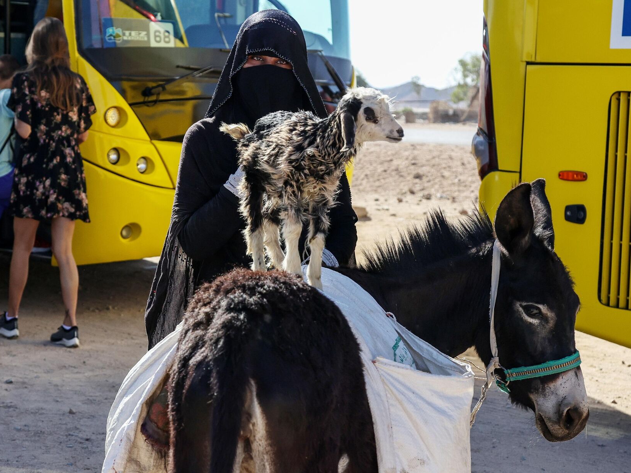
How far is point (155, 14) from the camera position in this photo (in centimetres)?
637

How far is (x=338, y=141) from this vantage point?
2325 mm

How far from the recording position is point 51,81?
5558 mm

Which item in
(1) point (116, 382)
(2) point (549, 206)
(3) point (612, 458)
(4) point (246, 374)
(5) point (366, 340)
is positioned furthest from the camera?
(1) point (116, 382)

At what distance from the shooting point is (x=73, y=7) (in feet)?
19.7

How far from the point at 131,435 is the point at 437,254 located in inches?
49.5

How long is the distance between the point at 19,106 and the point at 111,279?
9.38ft

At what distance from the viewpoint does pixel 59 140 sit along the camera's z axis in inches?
225

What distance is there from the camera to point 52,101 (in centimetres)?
559

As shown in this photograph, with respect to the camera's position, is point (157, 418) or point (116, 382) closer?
point (157, 418)

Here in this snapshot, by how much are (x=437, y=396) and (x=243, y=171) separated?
1.06 metres

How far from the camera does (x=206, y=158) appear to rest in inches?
113

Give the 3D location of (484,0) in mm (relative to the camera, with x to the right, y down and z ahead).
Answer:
(1182, -1648, 4997)

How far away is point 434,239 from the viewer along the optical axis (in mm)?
2700

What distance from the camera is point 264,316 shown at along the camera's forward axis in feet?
6.25

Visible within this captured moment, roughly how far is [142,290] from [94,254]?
1.50m

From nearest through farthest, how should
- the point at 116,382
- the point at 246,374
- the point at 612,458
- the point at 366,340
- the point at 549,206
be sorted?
the point at 246,374 → the point at 366,340 → the point at 549,206 → the point at 612,458 → the point at 116,382

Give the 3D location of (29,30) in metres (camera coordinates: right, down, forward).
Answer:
(-2.73, -1.97, 6.77)

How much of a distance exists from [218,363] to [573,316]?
50.6 inches

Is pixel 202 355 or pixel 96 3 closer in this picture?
pixel 202 355

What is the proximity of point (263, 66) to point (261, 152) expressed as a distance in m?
0.55

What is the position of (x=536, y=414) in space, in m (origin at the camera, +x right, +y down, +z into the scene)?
(0.76, 0.61, 2.48)

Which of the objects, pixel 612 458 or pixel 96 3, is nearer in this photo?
pixel 612 458
